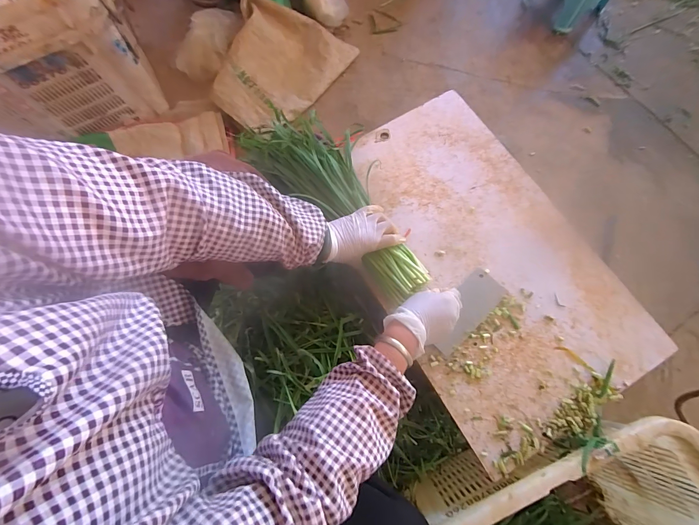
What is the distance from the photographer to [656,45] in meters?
1.194

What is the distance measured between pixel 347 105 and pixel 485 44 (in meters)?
0.618

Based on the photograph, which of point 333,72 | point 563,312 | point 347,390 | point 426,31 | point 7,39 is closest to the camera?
point 347,390

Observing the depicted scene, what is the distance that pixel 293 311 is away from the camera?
2.055ft

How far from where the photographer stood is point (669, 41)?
47.03 inches

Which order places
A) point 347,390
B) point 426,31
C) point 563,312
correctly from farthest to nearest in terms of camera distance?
point 426,31 > point 563,312 > point 347,390

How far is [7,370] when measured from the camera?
16.1 cm

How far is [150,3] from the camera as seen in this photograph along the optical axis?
4.176ft

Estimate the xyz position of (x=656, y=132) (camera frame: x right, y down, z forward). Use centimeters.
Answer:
(104.5, -44.0, 107.5)

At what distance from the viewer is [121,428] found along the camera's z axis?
0.248 meters

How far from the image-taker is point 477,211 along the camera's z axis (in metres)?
0.642

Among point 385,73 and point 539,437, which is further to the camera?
point 385,73

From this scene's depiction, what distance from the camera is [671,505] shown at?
554mm

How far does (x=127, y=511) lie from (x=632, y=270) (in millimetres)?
1241

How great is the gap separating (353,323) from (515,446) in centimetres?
33.4

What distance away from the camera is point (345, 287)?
0.674 metres

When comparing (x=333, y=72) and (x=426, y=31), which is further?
(x=426, y=31)

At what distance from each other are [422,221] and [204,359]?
46.3cm

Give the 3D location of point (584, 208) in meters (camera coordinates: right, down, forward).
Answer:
(0.745, -0.170, 1.004)

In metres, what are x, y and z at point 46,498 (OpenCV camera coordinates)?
(-0.177, 0.137, 0.184)

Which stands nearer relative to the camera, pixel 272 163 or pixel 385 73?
pixel 272 163

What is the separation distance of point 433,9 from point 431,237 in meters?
1.210

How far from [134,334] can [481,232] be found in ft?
1.925
